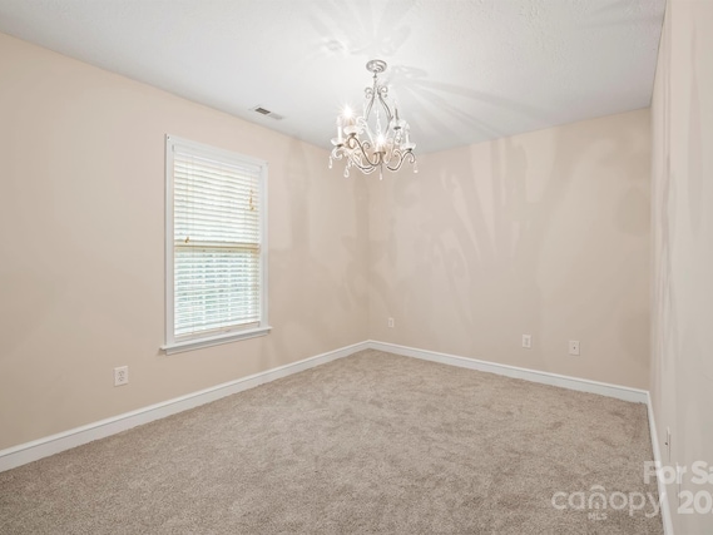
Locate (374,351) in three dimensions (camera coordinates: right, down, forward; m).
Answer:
(0.24, 1.08, 4.63)

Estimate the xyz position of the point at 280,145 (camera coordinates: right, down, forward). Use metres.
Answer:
(-0.77, -1.24, 3.71)

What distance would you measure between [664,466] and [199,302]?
3.23 meters

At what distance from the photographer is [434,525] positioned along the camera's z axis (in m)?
1.60

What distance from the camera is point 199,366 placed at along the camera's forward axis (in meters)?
3.11

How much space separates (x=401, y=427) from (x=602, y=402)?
174cm

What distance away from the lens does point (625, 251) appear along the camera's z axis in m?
2.95

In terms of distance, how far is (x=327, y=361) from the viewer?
4.21 meters

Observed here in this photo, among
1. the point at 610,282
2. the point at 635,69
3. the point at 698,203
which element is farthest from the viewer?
the point at 610,282

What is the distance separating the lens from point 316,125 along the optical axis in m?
3.47

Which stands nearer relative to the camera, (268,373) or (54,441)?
(54,441)

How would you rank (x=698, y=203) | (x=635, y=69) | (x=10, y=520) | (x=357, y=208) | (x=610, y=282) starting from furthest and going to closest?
(x=357, y=208), (x=610, y=282), (x=635, y=69), (x=10, y=520), (x=698, y=203)

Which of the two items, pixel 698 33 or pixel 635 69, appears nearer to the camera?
pixel 698 33

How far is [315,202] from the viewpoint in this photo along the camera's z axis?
408 centimetres

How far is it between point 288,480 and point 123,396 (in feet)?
4.86

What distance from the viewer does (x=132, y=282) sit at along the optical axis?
2.71 m

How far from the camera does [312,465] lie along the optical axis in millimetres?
2121

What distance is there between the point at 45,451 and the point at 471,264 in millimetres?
3707

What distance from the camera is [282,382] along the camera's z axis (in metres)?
3.56

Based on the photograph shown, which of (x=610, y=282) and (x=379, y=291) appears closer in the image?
(x=610, y=282)

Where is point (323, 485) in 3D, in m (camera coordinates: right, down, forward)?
(-0.17, 1.16, 1.92)

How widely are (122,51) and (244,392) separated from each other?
107 inches

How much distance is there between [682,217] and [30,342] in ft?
11.1
